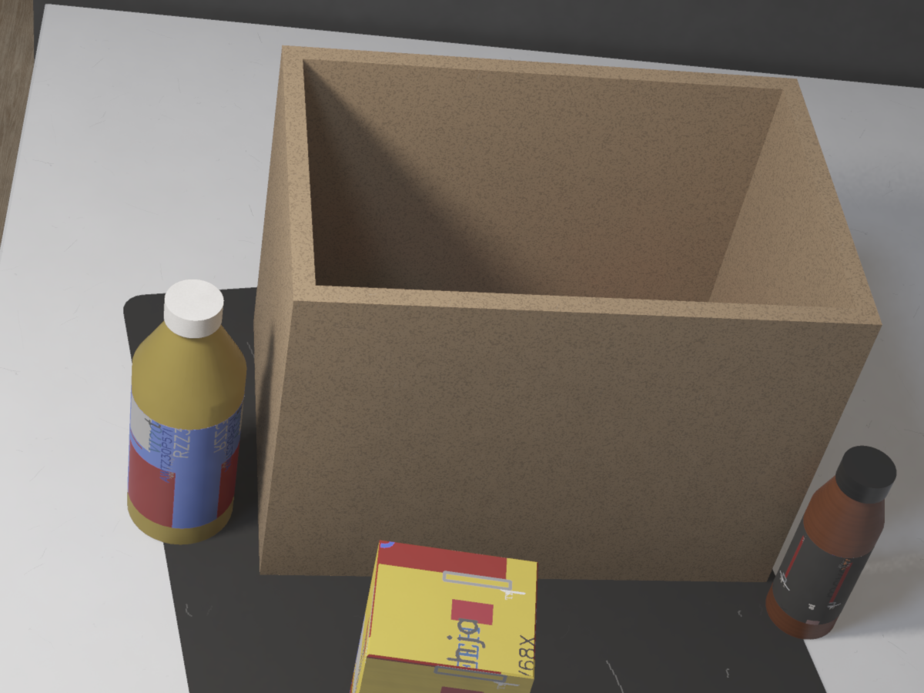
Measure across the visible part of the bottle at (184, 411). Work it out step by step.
Real span ≈ 5.9 cm
Edges: (130, 409), (242, 414)
Apparent span = √((242 − 130)² + (414 − 409)²) = 112 px
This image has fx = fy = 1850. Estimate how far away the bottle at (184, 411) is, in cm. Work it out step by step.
Distance from the camera = focal length × real span / apparent span = 1850 × 5.9 / 112 = 97.5 cm
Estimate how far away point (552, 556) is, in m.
1.06
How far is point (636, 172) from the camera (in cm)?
110.5
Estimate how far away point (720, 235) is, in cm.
114.9
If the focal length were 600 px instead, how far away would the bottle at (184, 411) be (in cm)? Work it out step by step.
Distance from the camera = focal length × real span / apparent span = 600 × 5.9 / 112 = 31.6 cm
